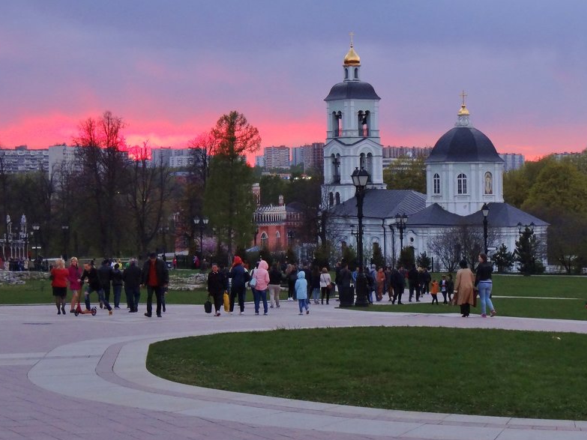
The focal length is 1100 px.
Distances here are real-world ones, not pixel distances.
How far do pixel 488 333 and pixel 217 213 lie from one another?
60273 mm

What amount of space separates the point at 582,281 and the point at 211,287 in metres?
38.3

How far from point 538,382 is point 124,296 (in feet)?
105

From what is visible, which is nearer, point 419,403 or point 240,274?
point 419,403

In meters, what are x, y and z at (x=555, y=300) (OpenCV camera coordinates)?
(9.64, 2.98, 40.32)

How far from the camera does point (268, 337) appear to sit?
1961 cm

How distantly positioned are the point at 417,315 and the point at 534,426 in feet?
56.3

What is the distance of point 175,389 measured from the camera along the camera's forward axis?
1459 centimetres

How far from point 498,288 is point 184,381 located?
3838cm

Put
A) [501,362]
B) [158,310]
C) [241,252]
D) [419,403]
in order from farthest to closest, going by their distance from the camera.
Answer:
[241,252] → [158,310] → [501,362] → [419,403]

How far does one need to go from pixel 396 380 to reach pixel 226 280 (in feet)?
58.9

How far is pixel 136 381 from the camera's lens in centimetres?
1521

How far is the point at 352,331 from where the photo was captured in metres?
20.1

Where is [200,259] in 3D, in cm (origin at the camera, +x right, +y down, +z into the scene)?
(-660, 282, 7855)

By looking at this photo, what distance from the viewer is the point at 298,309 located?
33.3 meters

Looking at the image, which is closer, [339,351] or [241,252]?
[339,351]

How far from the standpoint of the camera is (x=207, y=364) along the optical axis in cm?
1683

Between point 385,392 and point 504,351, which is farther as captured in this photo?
point 504,351

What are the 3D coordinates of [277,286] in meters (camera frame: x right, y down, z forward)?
(-0.53, 2.13, 35.29)

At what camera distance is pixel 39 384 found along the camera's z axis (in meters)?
15.0

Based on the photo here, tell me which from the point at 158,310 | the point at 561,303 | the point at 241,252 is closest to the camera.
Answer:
the point at 158,310

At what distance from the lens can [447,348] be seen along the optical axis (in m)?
17.4

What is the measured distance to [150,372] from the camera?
52.9 feet
